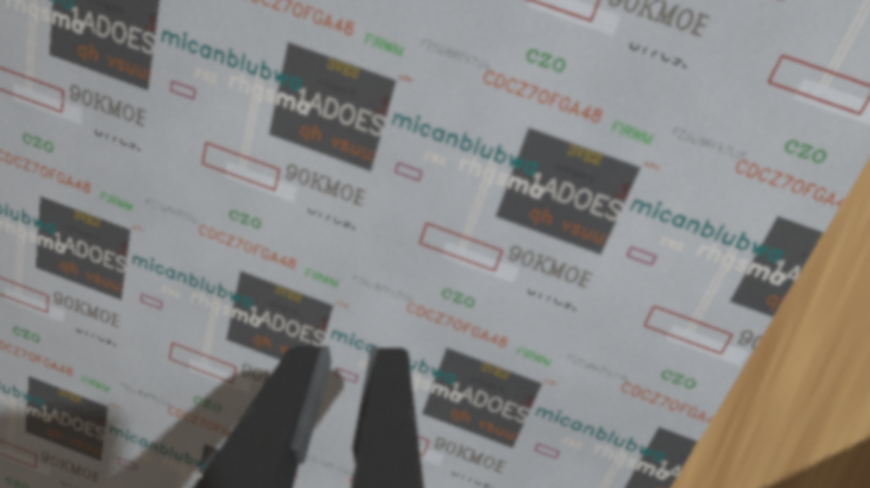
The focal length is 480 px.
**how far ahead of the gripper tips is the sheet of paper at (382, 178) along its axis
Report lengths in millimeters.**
28 millimeters

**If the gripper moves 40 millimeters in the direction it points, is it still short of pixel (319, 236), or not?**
nope

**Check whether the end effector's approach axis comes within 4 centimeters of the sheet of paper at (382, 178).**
yep

